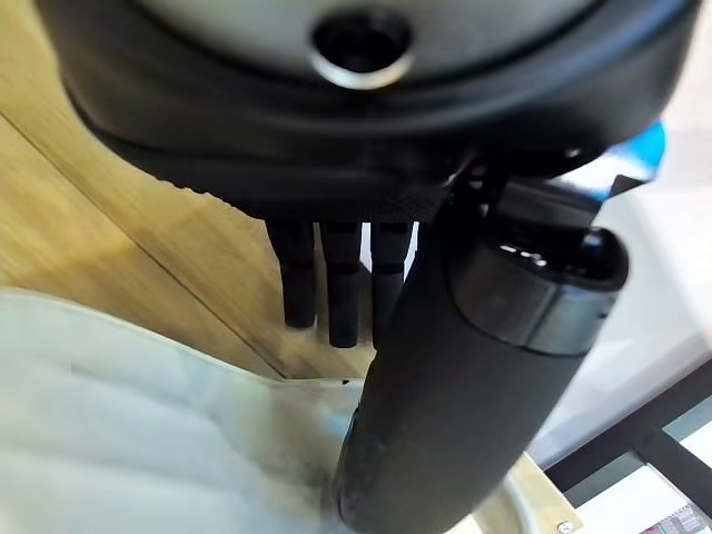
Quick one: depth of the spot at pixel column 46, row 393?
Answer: About 13.2 centimetres
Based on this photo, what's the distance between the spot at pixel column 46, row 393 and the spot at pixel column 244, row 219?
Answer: About 10.3 centimetres
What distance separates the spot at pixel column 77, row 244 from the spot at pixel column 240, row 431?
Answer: About 10.7 centimetres
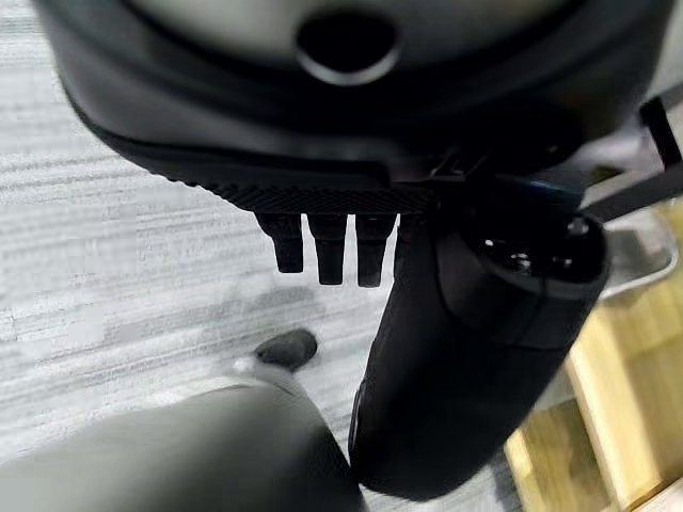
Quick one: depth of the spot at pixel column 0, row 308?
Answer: About 47.6 centimetres
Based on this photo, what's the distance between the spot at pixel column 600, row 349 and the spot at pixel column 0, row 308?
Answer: About 83.1 centimetres
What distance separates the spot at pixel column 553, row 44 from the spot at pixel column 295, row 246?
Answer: About 15.2 centimetres
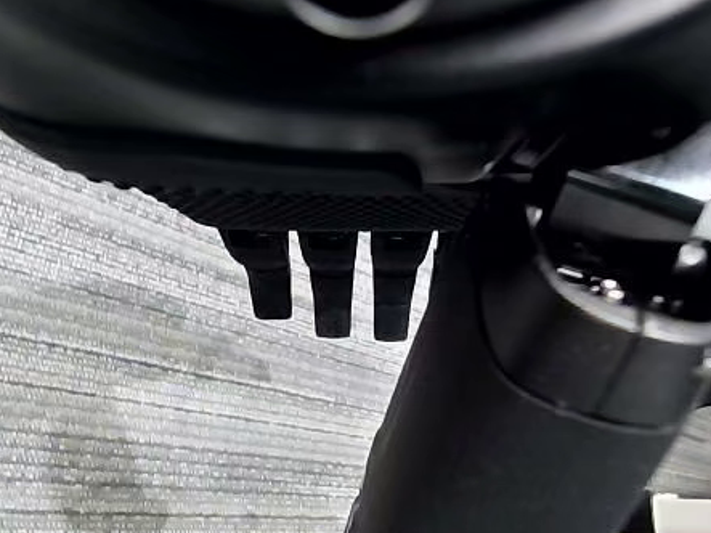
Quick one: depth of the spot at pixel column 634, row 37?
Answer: About 4.6 centimetres
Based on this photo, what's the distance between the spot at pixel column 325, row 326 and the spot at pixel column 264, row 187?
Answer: About 13.6 centimetres
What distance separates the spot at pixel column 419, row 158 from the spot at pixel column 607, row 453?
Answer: About 4.2 centimetres
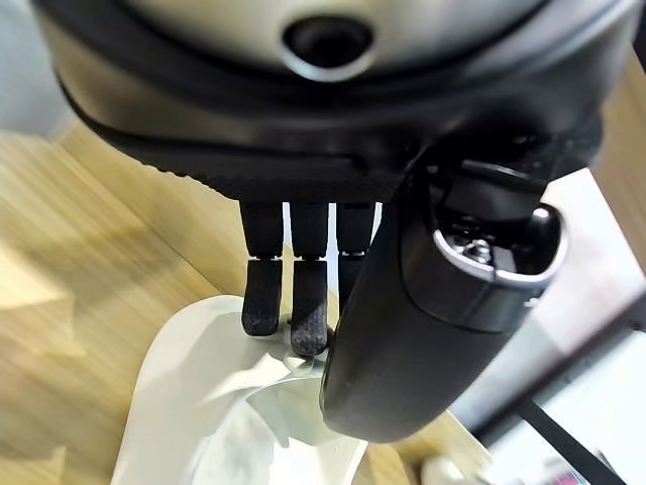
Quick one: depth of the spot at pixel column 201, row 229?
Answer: About 26.2 centimetres
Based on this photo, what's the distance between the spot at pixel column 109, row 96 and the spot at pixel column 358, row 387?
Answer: About 8.1 centimetres
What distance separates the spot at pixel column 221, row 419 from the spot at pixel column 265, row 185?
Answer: About 9.9 centimetres
